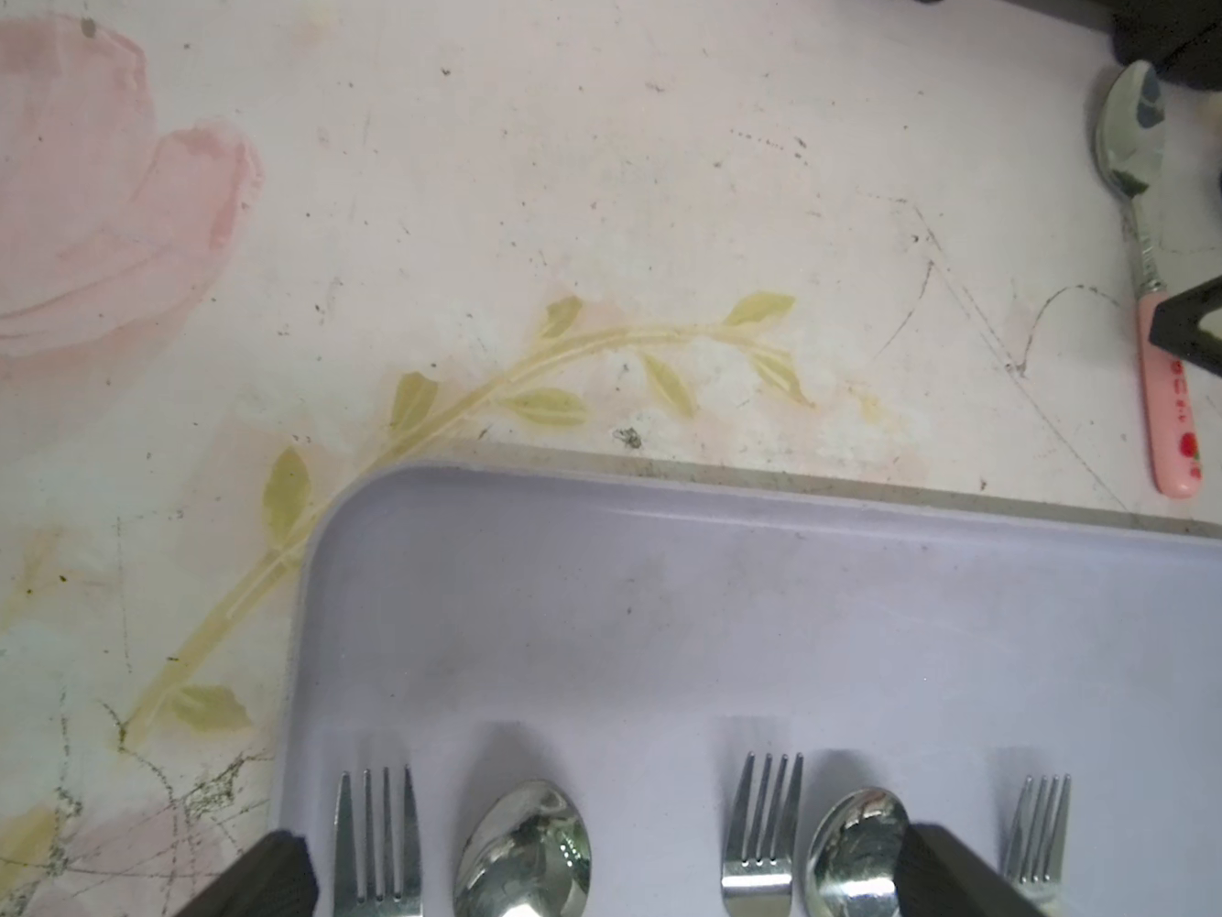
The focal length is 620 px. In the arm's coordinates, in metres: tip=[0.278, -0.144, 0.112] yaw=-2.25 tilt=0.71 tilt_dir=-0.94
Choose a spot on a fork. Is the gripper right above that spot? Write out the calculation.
Fork: pixel (380, 904)
Spot straight below the gripper: (539, 765)
Offset right in the image: about -0.043 m
Offset up in the image: about -0.032 m
Image right, in the arm's axes = (cos(yaw), sin(yaw)) = (cos(-2.25), sin(-2.25)) = (-0.628, -0.778)
Image up, in the arm's axes = (-sin(yaw), cos(yaw)) = (0.778, -0.628)
Move = offset right * image right + offset up * image up = -0.043 * (-0.628, -0.778) + (-0.032) * (0.778, -0.628) = (0.002, 0.054) m
Target = tip + move = (0.278, -0.144) + (0.002, 0.054) = (0.280, -0.090) m
Distance to move = sqrt(0.002^2 + 0.054^2) = 0.054 m
Lined up (within 0.02 m)? 0.054 >= 0.02, so no
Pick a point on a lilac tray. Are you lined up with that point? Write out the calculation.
Lilac tray: pixel (588, 633)
Spot straight below the gripper: (539, 765)
Offset right in the image: about 0.015 m
Offset up in the image: about 0.038 m
Image right, in the arm's axes = (cos(yaw), sin(yaw)) = (cos(-2.25), sin(-2.25)) = (-0.628, -0.778)
Image up, in the arm's axes = (-sin(yaw), cos(yaw)) = (0.778, -0.628)
Move = offset right * image right + offset up * image up = 0.015 * (-0.628, -0.778) + 0.038 * (0.778, -0.628) = (0.020, -0.036) m
Target = tip + move = (0.278, -0.144) + (0.020, -0.036) = (0.298, -0.180) m
Distance to move = sqrt(0.020^2 + (-0.036)^2) = 0.041 m
Lined up (within 0.02 m)? 0.041 >= 0.02, so no
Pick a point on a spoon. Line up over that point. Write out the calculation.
Spoon: pixel (520, 892)
Spot straight below the gripper: (539, 765)
Offset right in the image: about -0.005 m
Offset up in the image: about -0.029 m
Image right, in the arm's axes = (cos(yaw), sin(yaw)) = (cos(-2.25), sin(-2.25)) = (-0.628, -0.778)
Image up, in the arm's axes = (-sin(yaw), cos(yaw)) = (0.778, -0.628)
Move = offset right * image right + offset up * image up = -0.005 * (-0.628, -0.778) + (-0.029) * (0.778, -0.628) = (-0.019, 0.022) m
Target = tip + move = (0.278, -0.144) + (-0.019, 0.022) = (0.259, -0.122) m
Distance to move = sqrt((-0.019)^2 + 0.022^2) = 0.029 m
Lined up before the move (within 0.02 m)? 0.029 >= 0.02, so no
